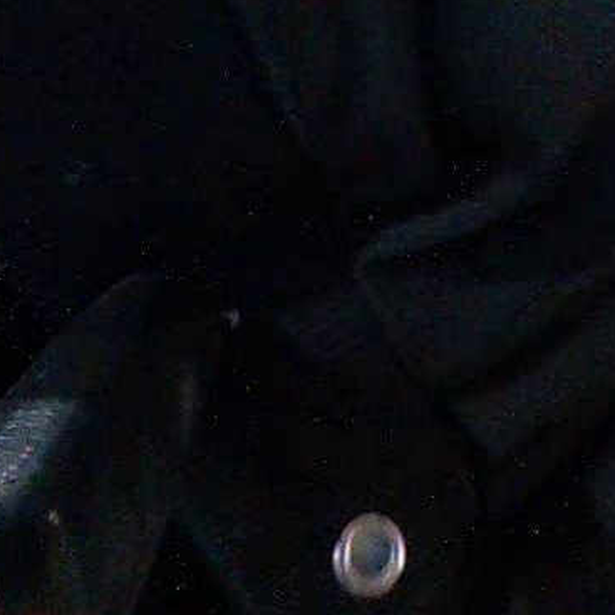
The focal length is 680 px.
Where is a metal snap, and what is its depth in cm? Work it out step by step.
Pixel: (367, 550)
Opposite edges: (369, 513), (369, 599)
Span in pixels = 599 - 513 = 86 px
Actual span ≈ 1.2 cm
Distance from the camera = focal length · actual span / span in pixels = 680 · 1.2 / 86 = 9.5 cm
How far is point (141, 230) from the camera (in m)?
0.087
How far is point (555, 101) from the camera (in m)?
0.090
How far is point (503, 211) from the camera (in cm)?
9.5
